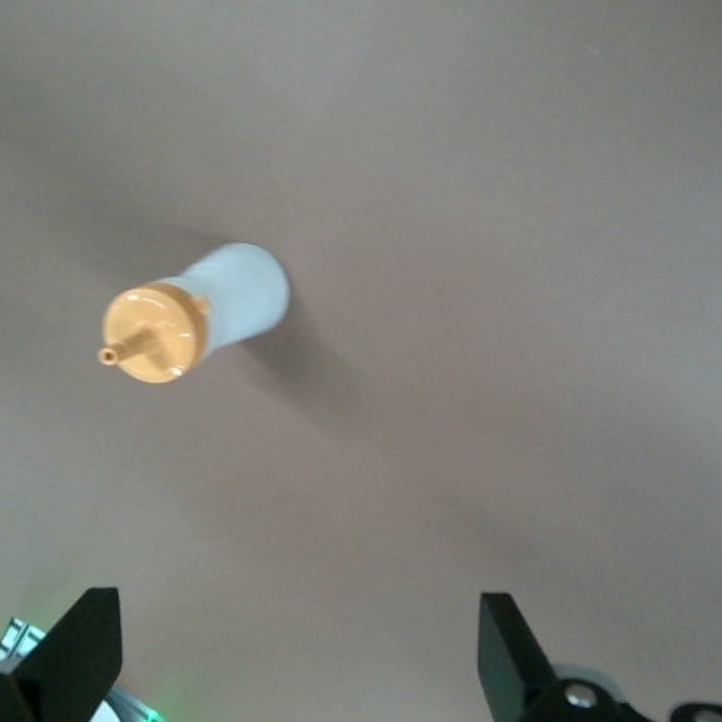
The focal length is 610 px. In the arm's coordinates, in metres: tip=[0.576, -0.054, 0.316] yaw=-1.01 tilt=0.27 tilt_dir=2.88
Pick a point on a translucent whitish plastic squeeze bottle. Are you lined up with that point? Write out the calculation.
Translucent whitish plastic squeeze bottle: pixel (163, 324)
Where the gripper would land: (410, 338)
Offset right in the image: about -0.118 m
Offset up in the image: about 0.039 m
Image right, in the arm's axes = (cos(yaw), sin(yaw)) = (cos(-1.01), sin(-1.01)) = (0.532, -0.847)
Image up, in the arm's axes = (-sin(yaw), cos(yaw)) = (0.847, 0.532)
Move = offset right * image right + offset up * image up = -0.118 * (0.532, -0.847) + 0.039 * (0.847, 0.532) = (-0.030, 0.121) m
New position = tip + move = (0.576, -0.054) + (-0.030, 0.121) = (0.546, 0.067) m
Distance to move = sqrt((-0.030)^2 + 0.121^2) = 0.125 m
Lined up (within 0.02 m)? 0.125 >= 0.02, so no
